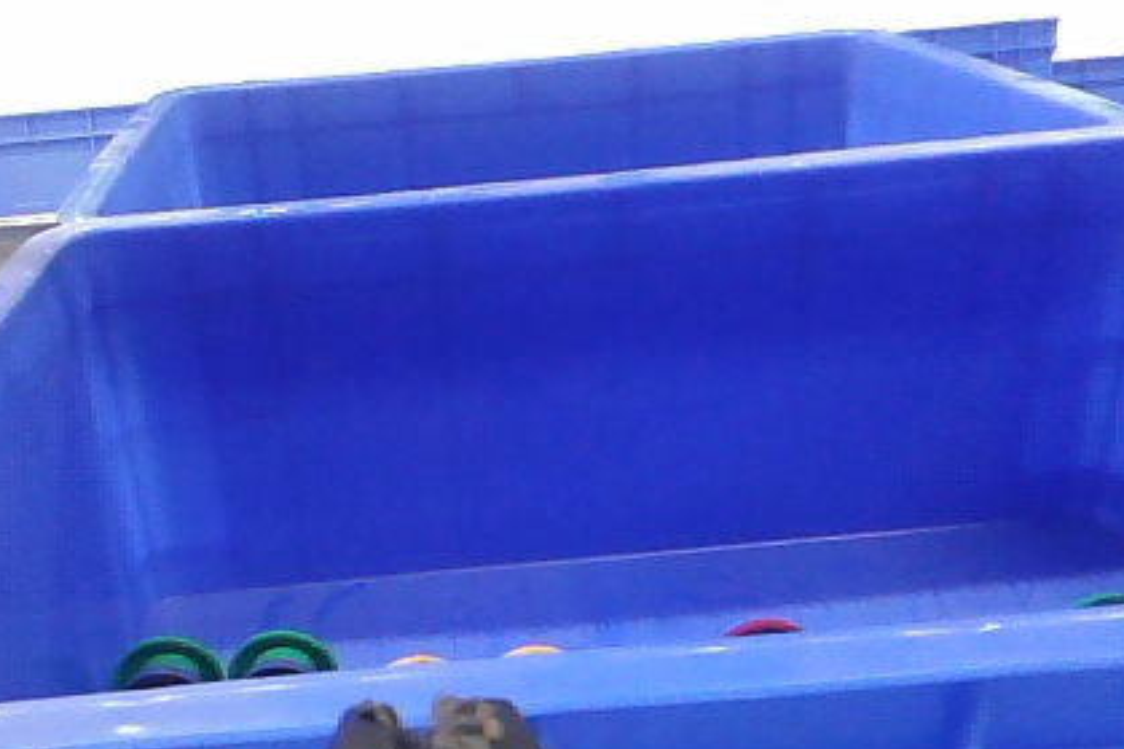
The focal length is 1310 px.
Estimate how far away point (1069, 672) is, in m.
0.21
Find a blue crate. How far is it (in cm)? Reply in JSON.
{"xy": [350, 135], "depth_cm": 79.2}
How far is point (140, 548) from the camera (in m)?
0.53
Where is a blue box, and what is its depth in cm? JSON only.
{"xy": [905, 401], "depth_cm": 52.3}
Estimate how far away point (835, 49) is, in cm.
78.2
